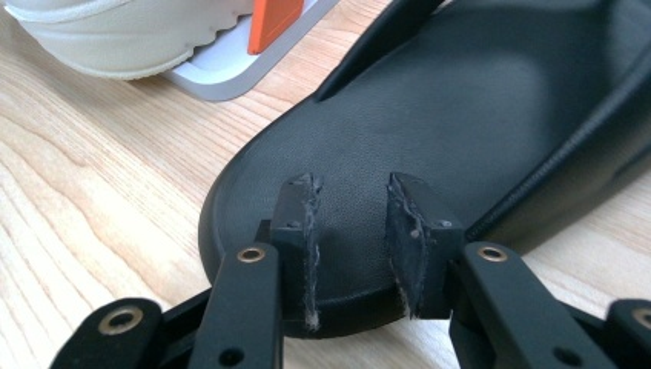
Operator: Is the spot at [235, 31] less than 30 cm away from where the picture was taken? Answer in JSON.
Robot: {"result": true}
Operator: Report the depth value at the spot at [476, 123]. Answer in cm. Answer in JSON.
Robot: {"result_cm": 12.1}
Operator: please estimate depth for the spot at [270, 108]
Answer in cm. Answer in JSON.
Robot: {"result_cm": 17.0}
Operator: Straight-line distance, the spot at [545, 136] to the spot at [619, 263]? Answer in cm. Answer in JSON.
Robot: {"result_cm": 5.1}
